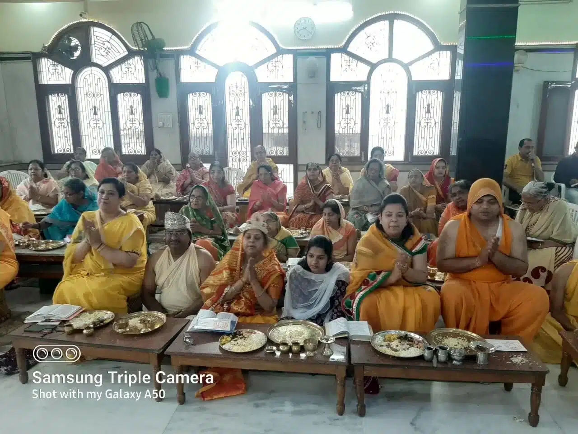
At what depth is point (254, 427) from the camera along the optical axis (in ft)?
8.14

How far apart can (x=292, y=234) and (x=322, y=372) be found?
227 centimetres

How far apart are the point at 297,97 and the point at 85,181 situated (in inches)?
164

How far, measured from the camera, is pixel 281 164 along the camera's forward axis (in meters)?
8.74

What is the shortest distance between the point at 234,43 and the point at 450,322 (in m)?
7.05

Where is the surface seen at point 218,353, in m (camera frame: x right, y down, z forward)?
(-0.41, 0.79, 2.44)

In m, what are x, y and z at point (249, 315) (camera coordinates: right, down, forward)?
(-0.29, 0.73, 3.12)

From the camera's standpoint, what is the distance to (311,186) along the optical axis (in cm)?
604

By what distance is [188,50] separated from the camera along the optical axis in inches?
327

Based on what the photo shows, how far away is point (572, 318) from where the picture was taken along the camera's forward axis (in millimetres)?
3186

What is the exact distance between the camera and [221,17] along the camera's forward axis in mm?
8234

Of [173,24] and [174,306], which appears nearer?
[174,306]

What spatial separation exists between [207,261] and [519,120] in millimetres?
7334

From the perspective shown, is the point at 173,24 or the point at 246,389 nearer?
the point at 246,389

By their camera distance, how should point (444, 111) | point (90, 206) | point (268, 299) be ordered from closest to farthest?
point (268, 299), point (90, 206), point (444, 111)

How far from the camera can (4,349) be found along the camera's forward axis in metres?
3.43

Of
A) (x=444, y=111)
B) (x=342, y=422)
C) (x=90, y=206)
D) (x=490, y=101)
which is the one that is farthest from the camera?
(x=444, y=111)

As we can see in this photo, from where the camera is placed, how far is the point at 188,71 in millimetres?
8422

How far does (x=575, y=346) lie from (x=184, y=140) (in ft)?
25.0

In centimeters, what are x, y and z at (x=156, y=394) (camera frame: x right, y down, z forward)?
(-85, 113, 270)

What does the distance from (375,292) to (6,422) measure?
2513 millimetres

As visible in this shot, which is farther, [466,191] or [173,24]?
[173,24]

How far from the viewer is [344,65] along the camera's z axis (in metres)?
8.16
